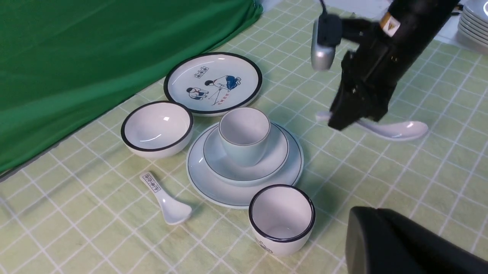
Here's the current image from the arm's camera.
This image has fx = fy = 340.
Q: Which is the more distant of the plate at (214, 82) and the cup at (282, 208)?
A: plate
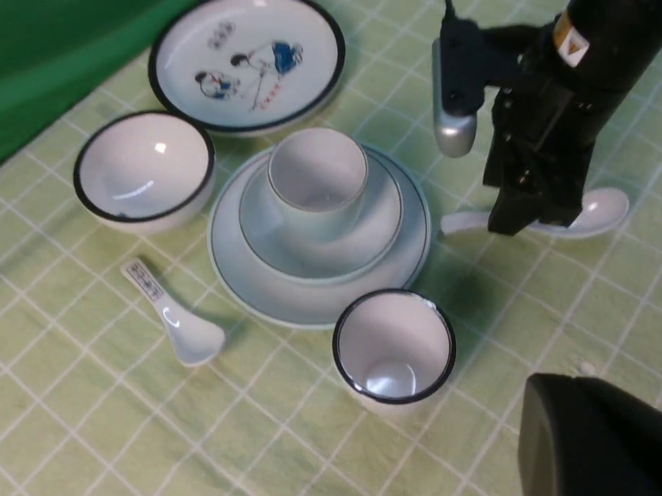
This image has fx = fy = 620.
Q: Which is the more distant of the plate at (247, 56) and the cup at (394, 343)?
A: plate
